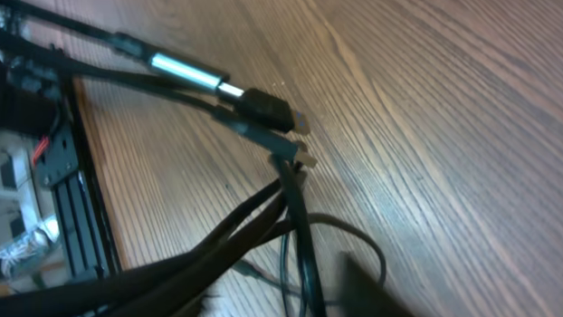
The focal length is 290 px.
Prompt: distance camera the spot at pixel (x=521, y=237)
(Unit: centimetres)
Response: 24.5 cm

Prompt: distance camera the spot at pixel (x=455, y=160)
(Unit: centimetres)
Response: 27.3 cm

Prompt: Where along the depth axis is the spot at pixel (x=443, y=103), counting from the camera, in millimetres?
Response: 288 mm

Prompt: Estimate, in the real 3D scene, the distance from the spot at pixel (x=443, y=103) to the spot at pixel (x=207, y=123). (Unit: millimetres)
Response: 262 mm

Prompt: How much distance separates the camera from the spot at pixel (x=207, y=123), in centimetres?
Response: 36.5 cm

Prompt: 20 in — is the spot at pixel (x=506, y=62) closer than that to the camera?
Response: yes

